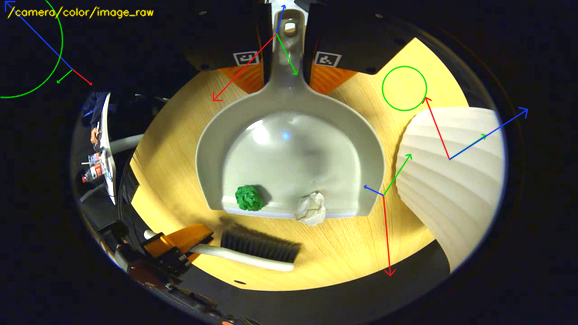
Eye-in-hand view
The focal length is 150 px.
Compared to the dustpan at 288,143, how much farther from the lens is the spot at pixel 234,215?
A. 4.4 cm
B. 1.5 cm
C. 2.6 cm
A
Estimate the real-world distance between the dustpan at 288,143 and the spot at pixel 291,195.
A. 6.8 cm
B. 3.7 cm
A
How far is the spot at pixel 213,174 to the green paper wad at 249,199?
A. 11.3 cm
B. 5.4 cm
B
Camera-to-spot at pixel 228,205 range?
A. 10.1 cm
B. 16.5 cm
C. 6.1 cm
B
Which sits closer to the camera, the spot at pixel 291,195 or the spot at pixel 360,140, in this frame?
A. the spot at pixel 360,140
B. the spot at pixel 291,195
A
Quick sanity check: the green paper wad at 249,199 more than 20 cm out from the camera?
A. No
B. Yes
A
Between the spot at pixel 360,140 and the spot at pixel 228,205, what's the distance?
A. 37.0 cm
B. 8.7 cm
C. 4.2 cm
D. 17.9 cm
D
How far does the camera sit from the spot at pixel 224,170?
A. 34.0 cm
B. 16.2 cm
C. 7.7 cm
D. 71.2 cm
B
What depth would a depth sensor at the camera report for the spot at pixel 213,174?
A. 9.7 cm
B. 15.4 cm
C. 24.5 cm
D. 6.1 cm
B
